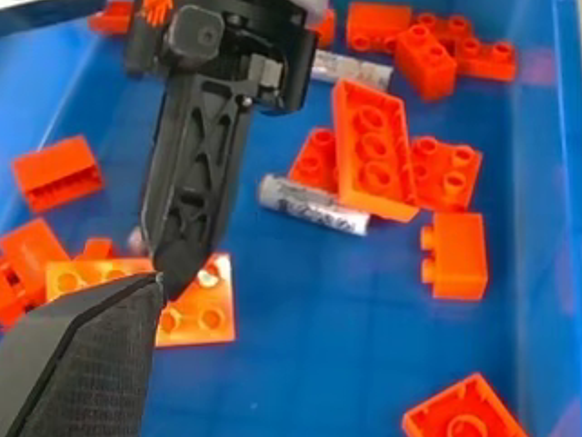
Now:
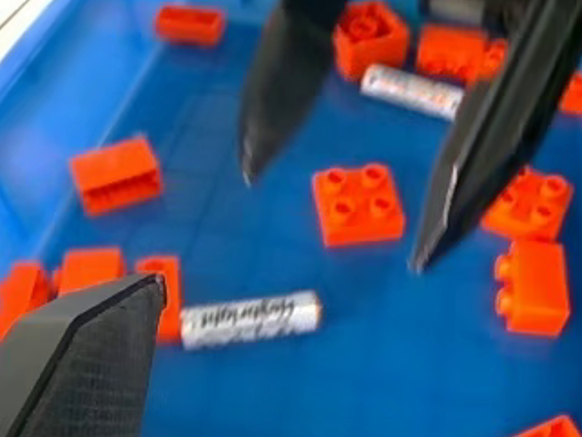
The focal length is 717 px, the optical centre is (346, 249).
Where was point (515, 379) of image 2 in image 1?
[440, 342]
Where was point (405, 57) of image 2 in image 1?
[333, 36]
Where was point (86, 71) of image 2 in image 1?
[20, 74]
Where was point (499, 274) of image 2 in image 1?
[424, 244]
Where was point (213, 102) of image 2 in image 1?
[149, 93]
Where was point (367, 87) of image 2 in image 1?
hidden
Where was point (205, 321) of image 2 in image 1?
hidden
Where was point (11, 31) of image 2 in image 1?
out of view
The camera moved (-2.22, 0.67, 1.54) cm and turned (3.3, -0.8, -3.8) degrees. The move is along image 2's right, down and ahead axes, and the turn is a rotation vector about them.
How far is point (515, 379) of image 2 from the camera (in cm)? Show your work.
Match in image 1: (440, 342)
Lens distortion: small
Without the rotation = (440, 342) rotated by (-3.3, 0.8, 3.8) degrees = (443, 391)
Shift in x = 443 - 515 = -72 px
Pixels from centre = 443 - 346 = 97 px
Depth = (focal length * move right - pixels from centre * move ahead) / shift = (717 * (-2.22) - 97 * 1.54) / (-72) = (-1591.74 - 149.38) / (-72) = -1741.12 / (-72) = 24.2 cm
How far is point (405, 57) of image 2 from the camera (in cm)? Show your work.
Match in image 1: (333, 36)
Lens distortion: small
Without the rotation = (333, 36) rotated by (-3.3, 0.8, 3.8) degrees = (356, 80)
Shift in x = 356 - 405 = -49 px
Pixels from centre = 356 - 346 = 10 px
Depth = (focal length * move right - pixels from centre * move ahead) / shift = (717 * (-2.22) - 10 * 1.54) / (-49) = (-1591.74 - 15.4) / (-49) = -1607.14 / (-49) = 32.8 cm
